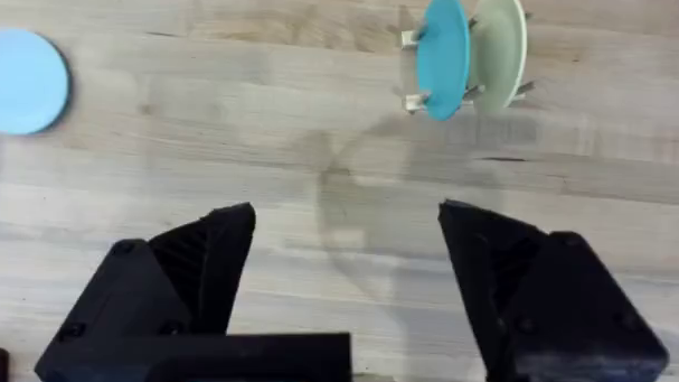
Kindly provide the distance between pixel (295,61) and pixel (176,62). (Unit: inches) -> 5.2 inches
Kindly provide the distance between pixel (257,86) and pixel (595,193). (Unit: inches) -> 15.6 inches
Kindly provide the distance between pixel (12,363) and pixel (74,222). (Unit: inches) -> 7.3 inches
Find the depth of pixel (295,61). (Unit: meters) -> 0.450 meters
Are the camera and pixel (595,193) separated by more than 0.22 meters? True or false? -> true
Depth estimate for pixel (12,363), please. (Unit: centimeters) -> 49.0 centimeters
